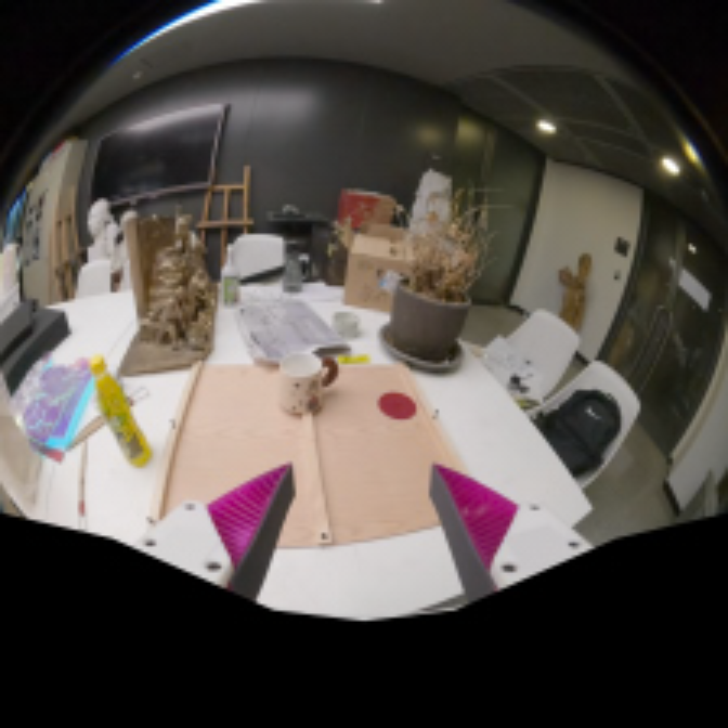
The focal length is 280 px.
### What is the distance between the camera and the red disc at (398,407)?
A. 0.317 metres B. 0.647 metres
B

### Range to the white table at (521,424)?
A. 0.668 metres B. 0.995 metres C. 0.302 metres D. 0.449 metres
A

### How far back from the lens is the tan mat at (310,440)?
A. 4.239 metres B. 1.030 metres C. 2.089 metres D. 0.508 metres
D

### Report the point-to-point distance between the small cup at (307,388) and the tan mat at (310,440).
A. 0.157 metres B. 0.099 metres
B

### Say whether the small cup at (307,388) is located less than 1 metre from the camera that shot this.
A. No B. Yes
B

